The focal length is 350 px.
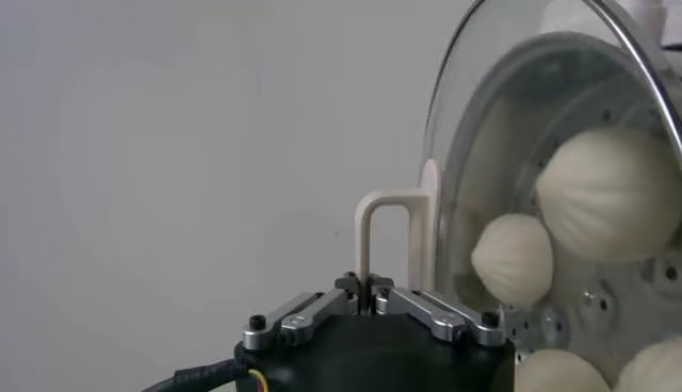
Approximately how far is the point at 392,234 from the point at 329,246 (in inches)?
4.06

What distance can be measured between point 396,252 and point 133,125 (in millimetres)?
463

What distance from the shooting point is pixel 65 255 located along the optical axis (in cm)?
58.0

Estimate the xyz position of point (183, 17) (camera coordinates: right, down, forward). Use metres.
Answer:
(-0.240, -0.271, 0.517)

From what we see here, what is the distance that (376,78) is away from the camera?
1.719 feet

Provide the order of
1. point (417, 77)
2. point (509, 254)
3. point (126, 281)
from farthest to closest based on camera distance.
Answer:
point (126, 281) > point (417, 77) > point (509, 254)

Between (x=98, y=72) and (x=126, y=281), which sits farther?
(x=126, y=281)

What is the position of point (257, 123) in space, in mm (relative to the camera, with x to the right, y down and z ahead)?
(-134, -117, 539)

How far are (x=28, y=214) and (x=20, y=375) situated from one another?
0.968 ft

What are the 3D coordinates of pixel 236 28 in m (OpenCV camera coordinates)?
(-0.161, -0.255, 0.518)

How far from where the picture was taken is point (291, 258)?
1.882 ft

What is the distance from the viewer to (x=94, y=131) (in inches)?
21.51

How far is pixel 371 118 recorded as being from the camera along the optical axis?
21.01 inches

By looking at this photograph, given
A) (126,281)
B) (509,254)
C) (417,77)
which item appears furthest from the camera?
(126,281)

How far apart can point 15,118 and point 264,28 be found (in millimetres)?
419

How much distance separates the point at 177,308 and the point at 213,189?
0.219 metres

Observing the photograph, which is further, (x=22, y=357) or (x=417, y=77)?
(x=22, y=357)

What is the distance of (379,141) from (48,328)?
653 millimetres

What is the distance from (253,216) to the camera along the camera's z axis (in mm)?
564

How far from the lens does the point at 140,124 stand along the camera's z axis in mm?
543

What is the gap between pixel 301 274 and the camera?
1.896 feet

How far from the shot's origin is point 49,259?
582mm

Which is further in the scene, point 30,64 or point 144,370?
point 144,370
